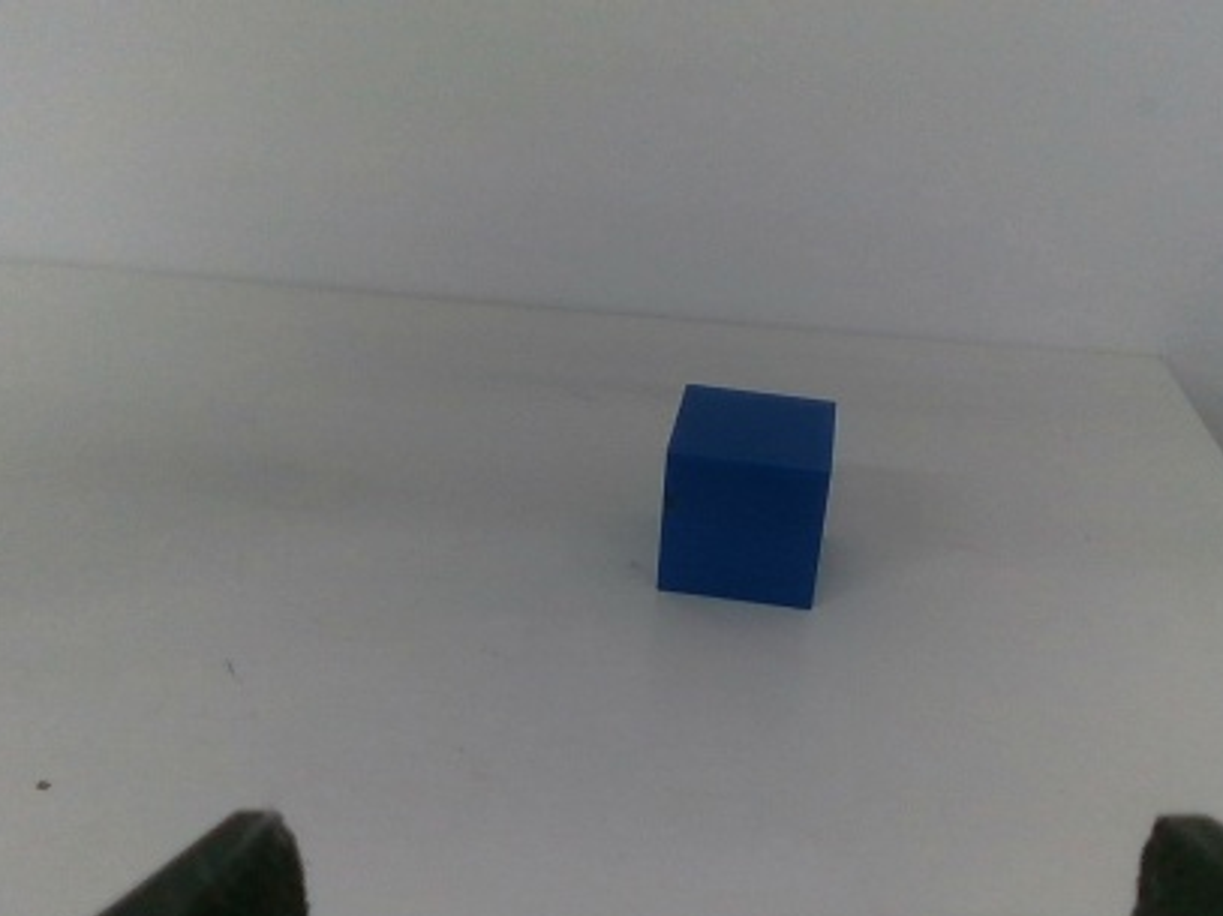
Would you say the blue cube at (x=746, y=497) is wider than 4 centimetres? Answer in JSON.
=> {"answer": true}
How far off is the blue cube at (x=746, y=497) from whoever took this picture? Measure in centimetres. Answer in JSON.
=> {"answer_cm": 42.2}
